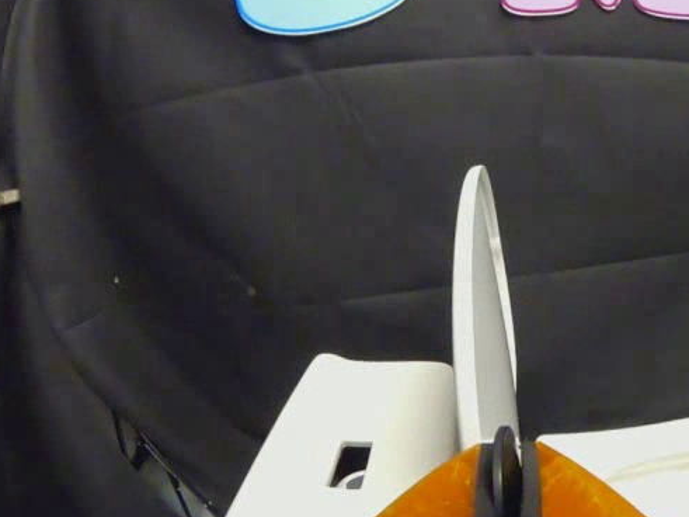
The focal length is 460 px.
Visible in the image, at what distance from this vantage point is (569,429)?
0.808 meters

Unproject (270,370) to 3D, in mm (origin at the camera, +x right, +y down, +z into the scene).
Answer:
(-153, 236, 856)

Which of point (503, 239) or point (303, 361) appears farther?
point (303, 361)

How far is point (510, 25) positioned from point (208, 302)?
0.721m

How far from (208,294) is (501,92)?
62.1 cm

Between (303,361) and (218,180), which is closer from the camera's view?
(218,180)

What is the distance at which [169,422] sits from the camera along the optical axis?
975 millimetres

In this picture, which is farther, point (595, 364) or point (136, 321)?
point (136, 321)

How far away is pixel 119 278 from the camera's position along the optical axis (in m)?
0.843

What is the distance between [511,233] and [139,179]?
64.9 centimetres

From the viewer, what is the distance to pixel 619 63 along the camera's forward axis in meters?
0.552

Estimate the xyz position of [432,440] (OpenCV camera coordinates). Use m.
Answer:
(0.073, 0.199, 0.404)

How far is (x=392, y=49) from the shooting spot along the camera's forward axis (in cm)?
61.7

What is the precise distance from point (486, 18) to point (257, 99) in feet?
1.208

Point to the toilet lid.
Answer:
[482,305]

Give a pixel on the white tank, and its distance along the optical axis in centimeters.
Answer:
(330, 460), 39.2 centimeters

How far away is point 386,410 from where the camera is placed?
0.458m

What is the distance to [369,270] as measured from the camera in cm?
74.1

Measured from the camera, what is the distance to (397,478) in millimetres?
366
